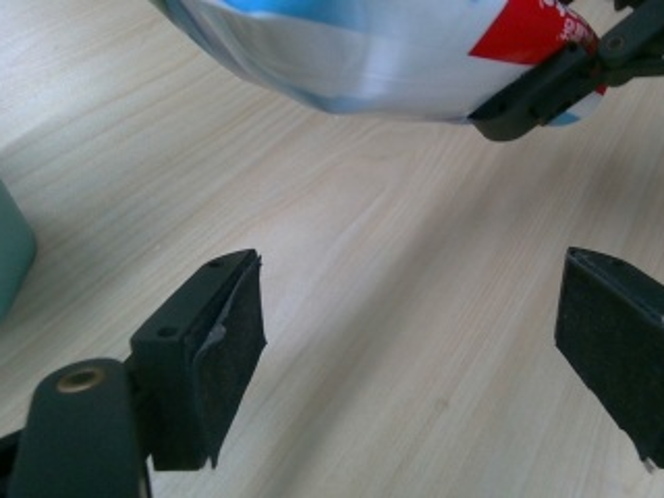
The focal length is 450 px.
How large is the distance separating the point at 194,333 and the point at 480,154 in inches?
8.99

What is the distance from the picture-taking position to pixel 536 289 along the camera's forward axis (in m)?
0.218

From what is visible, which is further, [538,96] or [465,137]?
[465,137]

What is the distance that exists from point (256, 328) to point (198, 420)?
0.029m

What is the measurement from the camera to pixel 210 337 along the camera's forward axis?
0.076 m

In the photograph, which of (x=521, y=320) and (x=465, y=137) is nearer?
(x=521, y=320)

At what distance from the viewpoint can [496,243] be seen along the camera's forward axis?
229 millimetres

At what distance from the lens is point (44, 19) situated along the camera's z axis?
0.867 ft

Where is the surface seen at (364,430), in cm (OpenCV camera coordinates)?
(1.3, 7.1, 17.6)

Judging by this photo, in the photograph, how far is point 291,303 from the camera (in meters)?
0.198

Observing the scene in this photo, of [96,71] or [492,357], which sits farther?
[96,71]

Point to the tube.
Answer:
(384, 52)

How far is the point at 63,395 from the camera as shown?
0.209 ft

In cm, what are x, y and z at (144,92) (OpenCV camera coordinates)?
(-9.9, -8.3, 24.8)

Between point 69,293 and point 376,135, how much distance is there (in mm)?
168

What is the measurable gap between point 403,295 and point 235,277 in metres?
0.130

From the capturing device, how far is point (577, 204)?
0.823 ft

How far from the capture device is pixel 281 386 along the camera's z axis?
0.180 metres
